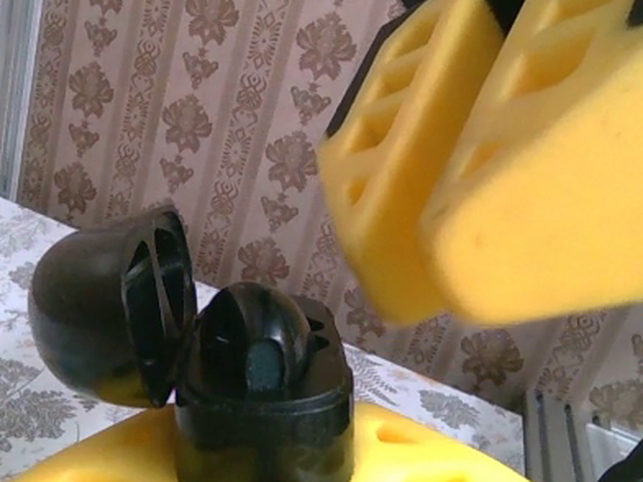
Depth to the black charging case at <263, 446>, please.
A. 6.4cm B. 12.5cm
A
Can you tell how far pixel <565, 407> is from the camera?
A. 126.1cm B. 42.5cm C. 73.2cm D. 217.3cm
C
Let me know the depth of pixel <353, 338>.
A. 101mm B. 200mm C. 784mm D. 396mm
C
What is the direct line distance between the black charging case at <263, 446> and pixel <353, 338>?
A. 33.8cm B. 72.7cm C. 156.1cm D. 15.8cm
B
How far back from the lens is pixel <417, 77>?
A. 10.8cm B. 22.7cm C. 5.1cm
A
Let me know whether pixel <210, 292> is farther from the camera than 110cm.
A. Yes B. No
B
